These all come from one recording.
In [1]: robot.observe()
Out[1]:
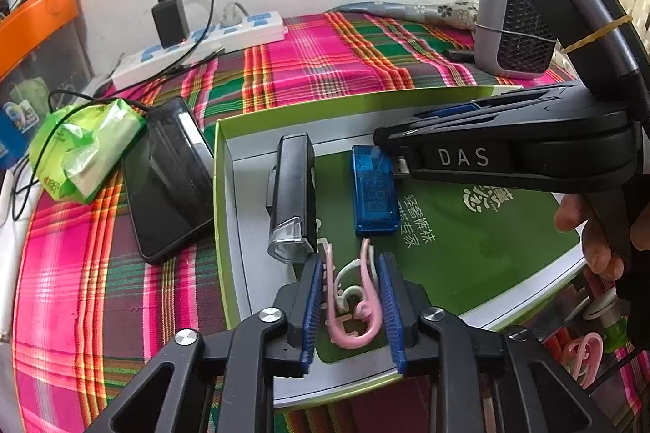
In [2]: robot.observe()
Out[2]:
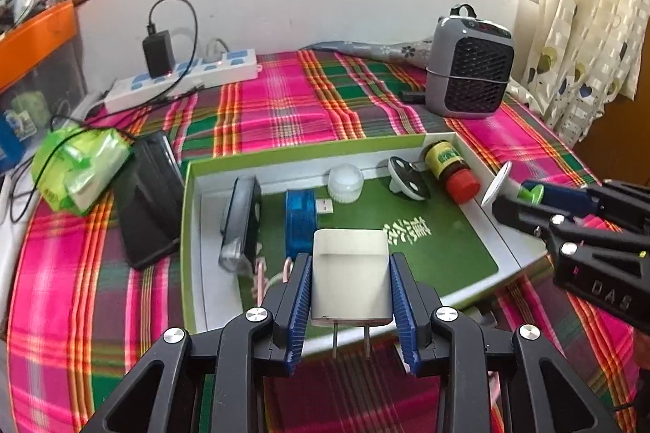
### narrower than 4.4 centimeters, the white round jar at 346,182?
yes

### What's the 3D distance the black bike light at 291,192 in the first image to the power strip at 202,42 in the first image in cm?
About 29.6 centimeters, straight-line.

